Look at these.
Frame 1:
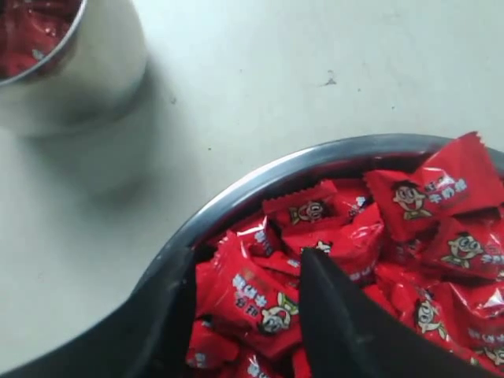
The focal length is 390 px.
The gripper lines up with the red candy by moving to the right.
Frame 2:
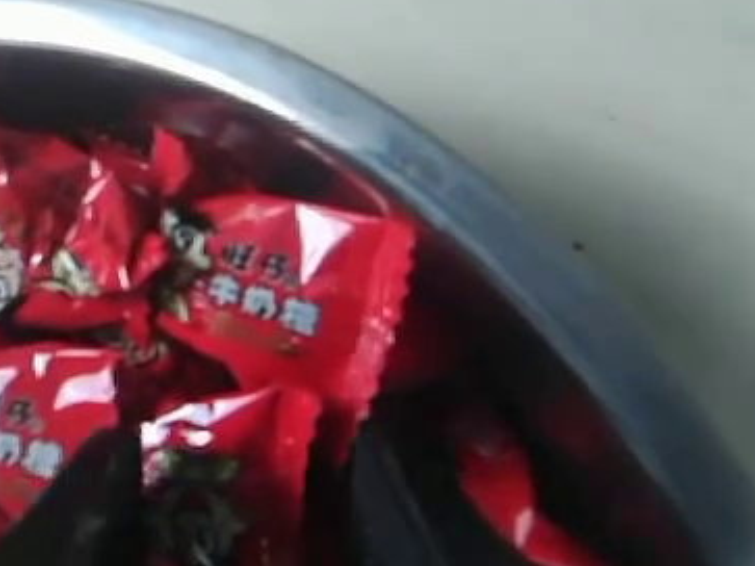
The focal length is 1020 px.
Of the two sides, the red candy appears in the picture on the left.
